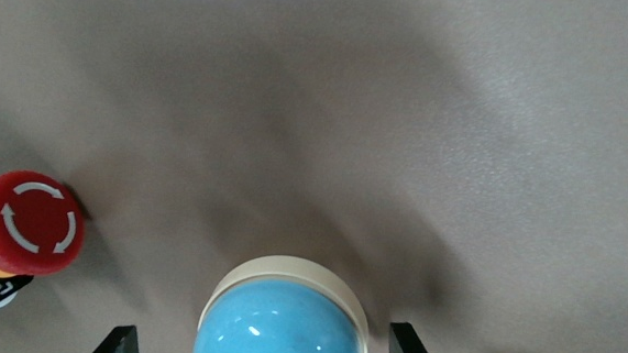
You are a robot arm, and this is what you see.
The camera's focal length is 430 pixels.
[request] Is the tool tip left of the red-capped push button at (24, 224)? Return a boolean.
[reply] False
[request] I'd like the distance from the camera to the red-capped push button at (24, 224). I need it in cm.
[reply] 14.2 cm
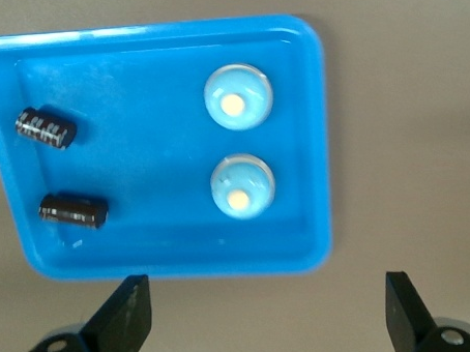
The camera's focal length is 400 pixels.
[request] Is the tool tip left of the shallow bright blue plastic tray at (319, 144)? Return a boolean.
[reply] True
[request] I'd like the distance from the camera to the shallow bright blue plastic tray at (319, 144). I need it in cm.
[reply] 38.2 cm
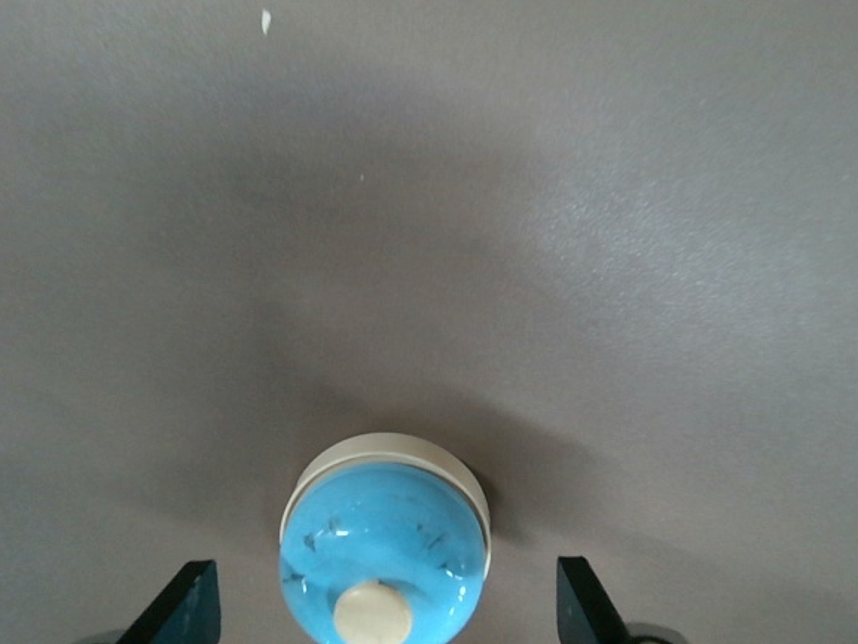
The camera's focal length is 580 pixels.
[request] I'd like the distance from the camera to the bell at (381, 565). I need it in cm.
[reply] 14.5 cm
